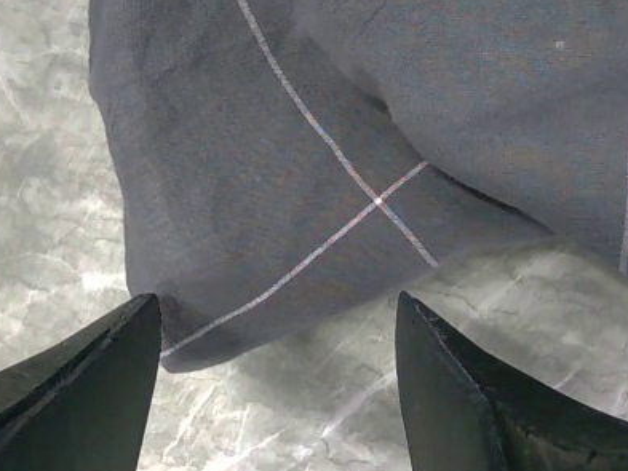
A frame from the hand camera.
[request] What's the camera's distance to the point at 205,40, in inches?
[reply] Roughly 5.4 inches.
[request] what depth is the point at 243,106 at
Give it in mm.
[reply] Roughly 141 millimetres.
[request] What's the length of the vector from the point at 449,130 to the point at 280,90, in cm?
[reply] Roughly 3.9 centimetres.
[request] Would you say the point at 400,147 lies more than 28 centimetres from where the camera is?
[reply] No.
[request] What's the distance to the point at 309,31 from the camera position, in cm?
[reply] Roughly 12.9 centimetres.
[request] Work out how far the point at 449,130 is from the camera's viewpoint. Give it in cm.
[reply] Roughly 12.3 centimetres.
